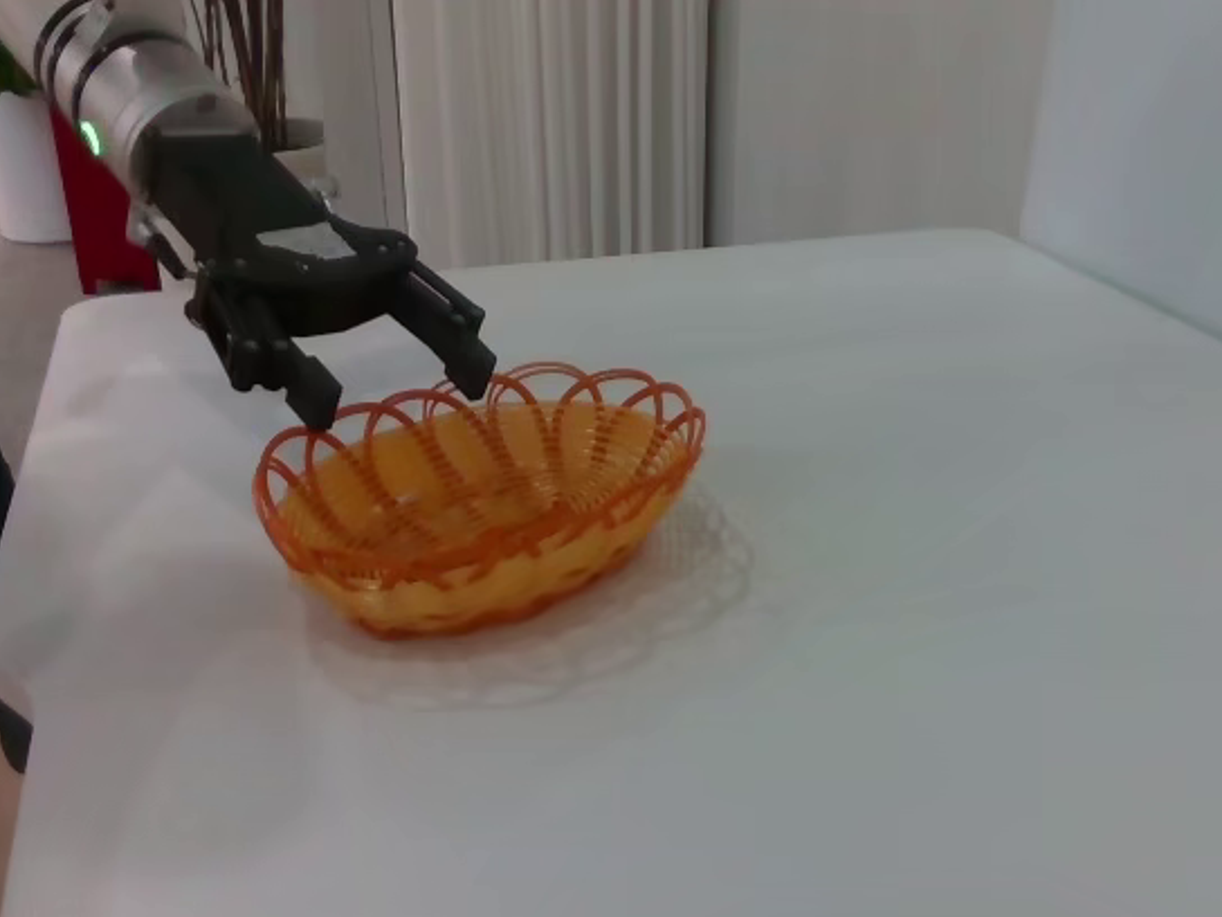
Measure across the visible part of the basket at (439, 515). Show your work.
Real size ≈ 15.4 cm
Edges: (277, 548), (700, 450)
Apparent size = √((700 − 277)² + (548 − 450)²) = 434 px
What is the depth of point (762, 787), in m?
0.386
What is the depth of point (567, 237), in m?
2.050
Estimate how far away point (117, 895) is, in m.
0.350
